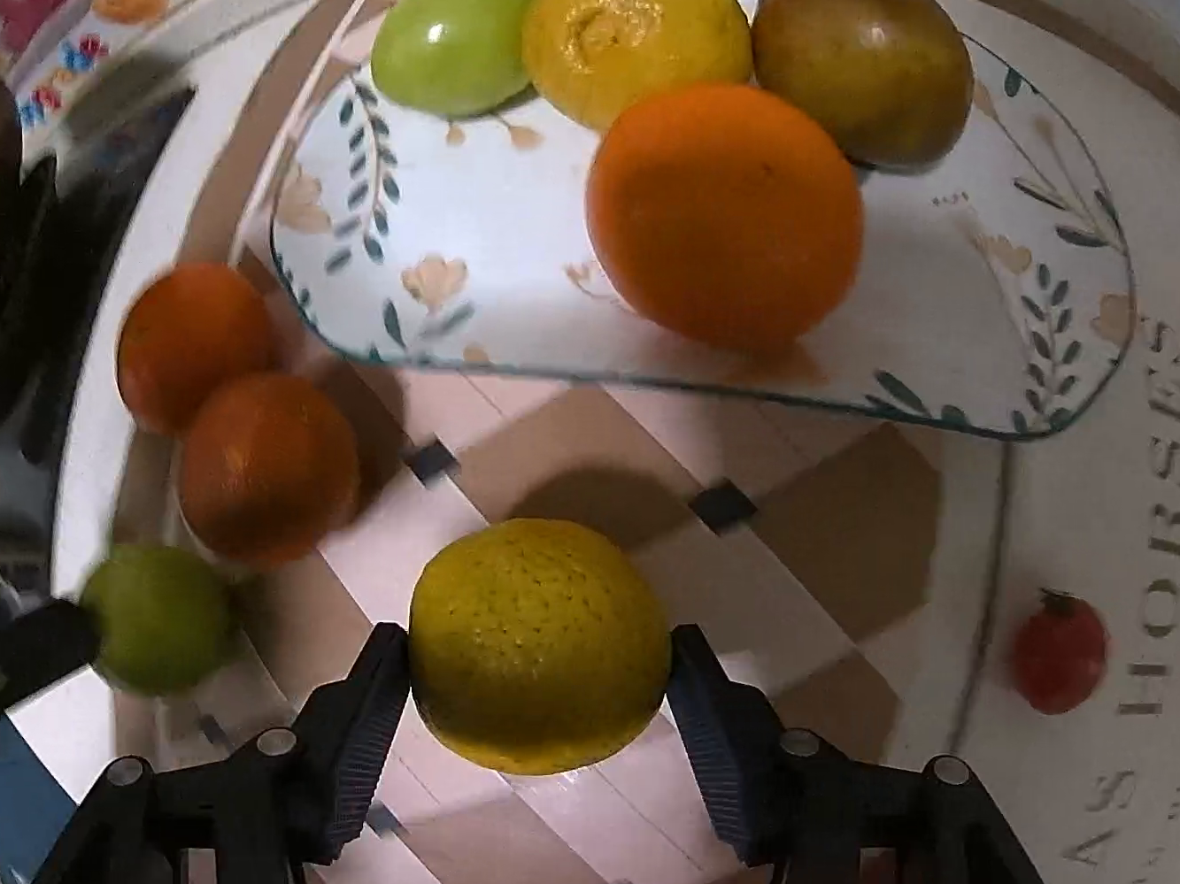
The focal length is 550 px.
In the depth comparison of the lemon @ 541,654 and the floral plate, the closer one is the lemon.
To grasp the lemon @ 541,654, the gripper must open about 5.0 cm.
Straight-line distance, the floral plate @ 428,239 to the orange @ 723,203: 10.0 cm.
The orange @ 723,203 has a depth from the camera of 8.4 cm.
